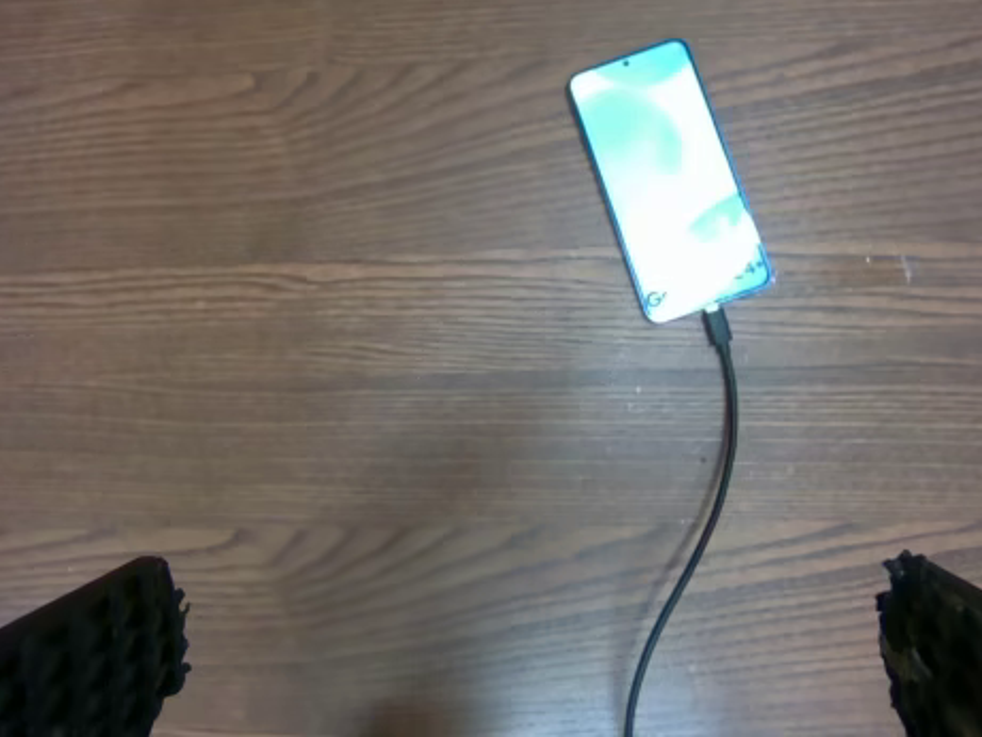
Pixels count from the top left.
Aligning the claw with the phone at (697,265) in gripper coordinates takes 4.2 inches to the right and 2.2 inches down.
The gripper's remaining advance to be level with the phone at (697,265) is 12.2 inches.
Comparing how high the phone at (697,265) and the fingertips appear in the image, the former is higher.
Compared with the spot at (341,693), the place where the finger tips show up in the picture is higher.
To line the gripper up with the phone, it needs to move 4.2 inches to the right.
